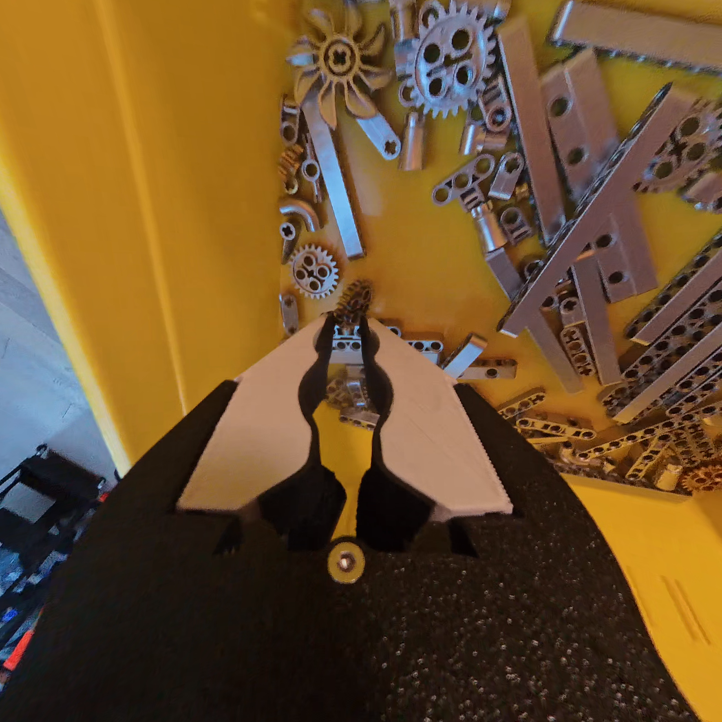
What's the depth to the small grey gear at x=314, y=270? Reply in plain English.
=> 15.2 cm from the camera.
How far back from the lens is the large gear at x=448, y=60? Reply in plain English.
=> Maybe 9.8 cm.
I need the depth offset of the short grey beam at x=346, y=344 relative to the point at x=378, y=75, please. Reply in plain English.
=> by 6.6 cm
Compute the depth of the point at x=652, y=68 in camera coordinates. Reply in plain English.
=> 9.9 cm, roughly.
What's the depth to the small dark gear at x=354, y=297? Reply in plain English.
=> The small dark gear at x=354, y=297 sits about 15.1 cm away.
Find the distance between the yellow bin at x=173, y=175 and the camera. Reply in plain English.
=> Looks like 8.0 cm.
